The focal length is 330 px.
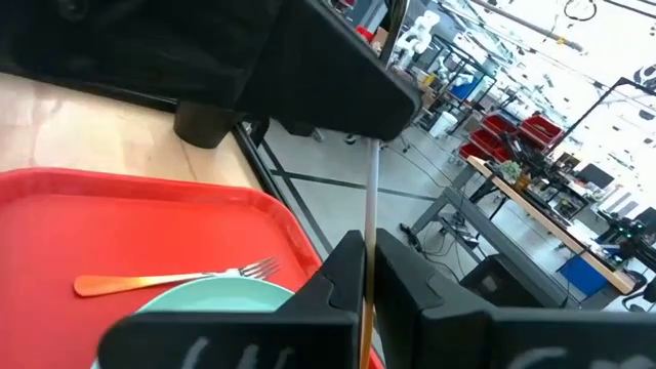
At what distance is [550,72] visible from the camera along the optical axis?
393.5 centimetres

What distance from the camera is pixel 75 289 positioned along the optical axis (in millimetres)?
275

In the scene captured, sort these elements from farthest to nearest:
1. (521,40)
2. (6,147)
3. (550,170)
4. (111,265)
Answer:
1. (521,40)
2. (550,170)
3. (6,147)
4. (111,265)

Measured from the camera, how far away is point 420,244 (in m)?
2.729

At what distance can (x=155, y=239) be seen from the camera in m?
0.359

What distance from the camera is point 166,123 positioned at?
21.39 inches

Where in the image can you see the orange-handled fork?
(175, 277)

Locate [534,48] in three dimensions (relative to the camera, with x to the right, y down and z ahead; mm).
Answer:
(2531, -1710, 4037)

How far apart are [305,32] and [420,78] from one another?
3976mm

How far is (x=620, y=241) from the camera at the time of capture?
225.7 centimetres

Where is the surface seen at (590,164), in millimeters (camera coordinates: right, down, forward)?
(2667, -228, 3331)

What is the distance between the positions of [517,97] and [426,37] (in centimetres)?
184.0

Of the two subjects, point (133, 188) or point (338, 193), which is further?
point (338, 193)

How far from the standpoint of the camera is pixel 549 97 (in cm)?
395.9

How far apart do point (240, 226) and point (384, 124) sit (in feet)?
1.324

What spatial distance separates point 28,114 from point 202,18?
477 millimetres

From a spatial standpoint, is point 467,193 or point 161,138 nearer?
point 161,138

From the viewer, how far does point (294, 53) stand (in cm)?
6.8
